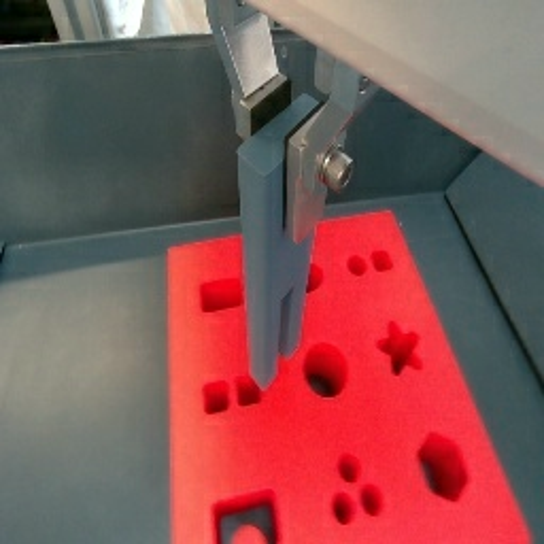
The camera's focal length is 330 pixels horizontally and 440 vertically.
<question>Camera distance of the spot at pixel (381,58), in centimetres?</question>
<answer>roughly 7.2 cm</answer>
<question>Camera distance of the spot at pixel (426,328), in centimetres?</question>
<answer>roughly 28.3 cm</answer>
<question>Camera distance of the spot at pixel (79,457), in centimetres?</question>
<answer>roughly 27.4 cm</answer>
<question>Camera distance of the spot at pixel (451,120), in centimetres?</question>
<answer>roughly 6.9 cm</answer>
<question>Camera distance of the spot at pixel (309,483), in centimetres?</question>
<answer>roughly 22.5 cm</answer>
